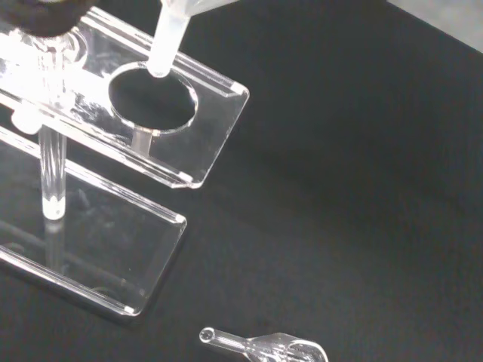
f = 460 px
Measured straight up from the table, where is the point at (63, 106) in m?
approximately 0.180 meters
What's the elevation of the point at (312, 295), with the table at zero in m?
approximately 0.000 meters
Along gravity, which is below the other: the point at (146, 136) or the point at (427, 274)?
the point at (427, 274)
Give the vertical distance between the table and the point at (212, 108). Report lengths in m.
approximately 0.184 meters
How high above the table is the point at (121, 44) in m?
approximately 0.182 meters
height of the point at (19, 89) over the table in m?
approximately 0.180 meters
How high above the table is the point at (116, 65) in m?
approximately 0.181 meters
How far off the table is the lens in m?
approximately 0.365 meters
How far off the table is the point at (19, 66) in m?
approximately 0.181 meters
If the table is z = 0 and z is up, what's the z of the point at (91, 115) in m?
approximately 0.181 meters
